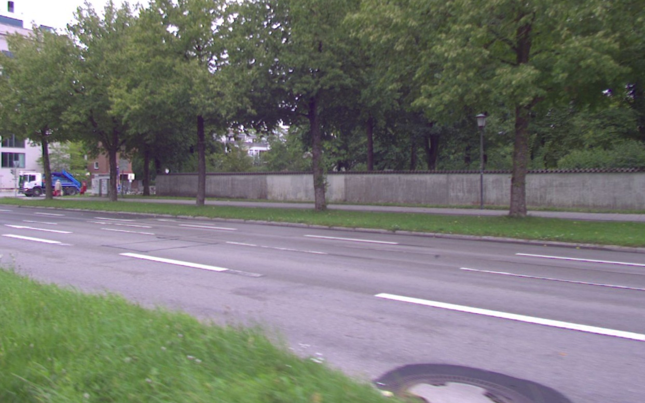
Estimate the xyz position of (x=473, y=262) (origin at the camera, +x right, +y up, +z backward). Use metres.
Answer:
(2.85, -1.11, -10.29)

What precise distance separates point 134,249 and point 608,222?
14.2 meters

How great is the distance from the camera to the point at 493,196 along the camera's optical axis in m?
29.2

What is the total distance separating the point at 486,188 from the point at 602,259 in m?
18.6

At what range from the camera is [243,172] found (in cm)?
4487

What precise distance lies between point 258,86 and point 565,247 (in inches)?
457

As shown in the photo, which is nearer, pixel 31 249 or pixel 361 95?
pixel 31 249

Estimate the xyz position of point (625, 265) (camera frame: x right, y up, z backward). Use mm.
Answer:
(5639, -1144, -10388)

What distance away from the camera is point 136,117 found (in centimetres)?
2443

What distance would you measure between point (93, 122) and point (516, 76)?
2603 cm

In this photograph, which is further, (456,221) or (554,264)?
(456,221)

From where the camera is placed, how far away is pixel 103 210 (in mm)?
27458

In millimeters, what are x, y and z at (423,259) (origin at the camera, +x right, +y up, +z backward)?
(1941, -1096, -10419)

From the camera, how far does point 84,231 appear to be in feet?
52.4

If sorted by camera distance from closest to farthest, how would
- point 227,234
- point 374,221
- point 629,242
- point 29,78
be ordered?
point 629,242, point 227,234, point 374,221, point 29,78

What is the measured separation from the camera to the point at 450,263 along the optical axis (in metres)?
10.2

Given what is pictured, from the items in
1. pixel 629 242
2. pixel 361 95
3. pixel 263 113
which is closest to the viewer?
pixel 629 242

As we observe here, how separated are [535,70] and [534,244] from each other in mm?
4439

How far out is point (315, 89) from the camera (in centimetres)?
1883

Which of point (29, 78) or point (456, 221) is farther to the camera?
point (29, 78)

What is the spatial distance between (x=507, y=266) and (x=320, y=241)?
5.22m

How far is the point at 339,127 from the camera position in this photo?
141ft

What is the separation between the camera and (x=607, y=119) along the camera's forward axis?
38.9m
